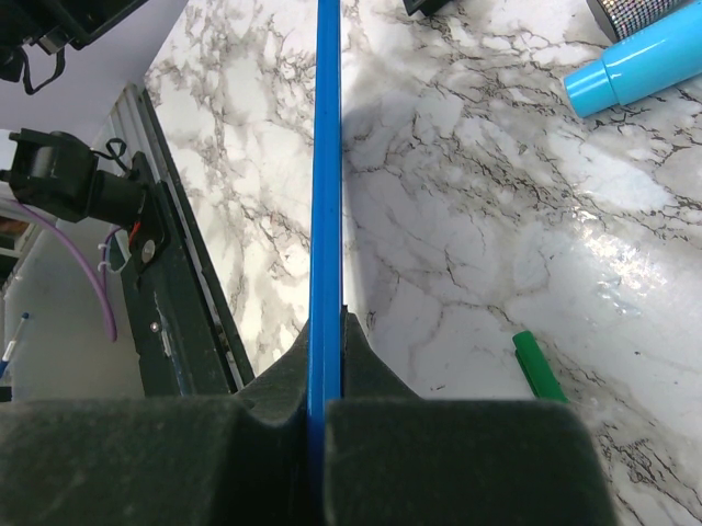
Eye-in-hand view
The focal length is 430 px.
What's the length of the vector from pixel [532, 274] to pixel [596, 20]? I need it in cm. Roughly 15.7 cm.
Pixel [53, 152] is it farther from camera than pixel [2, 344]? No.
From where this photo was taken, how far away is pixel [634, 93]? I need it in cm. 21.8 cm, roughly.
